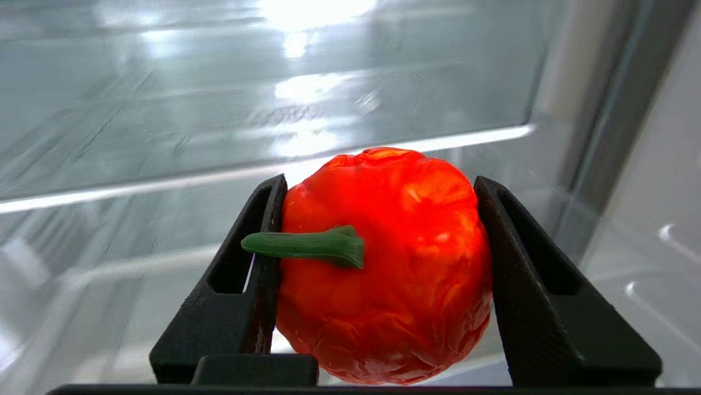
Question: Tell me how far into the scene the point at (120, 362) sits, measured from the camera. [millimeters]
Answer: 335 millimeters

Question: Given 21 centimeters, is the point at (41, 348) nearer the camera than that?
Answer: No

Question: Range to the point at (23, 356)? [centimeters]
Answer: 31.9 centimeters

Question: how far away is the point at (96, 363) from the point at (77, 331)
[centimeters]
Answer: 3.6 centimeters

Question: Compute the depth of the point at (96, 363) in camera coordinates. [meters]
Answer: 0.332 meters

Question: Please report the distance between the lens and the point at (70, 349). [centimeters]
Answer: 33.0 centimeters

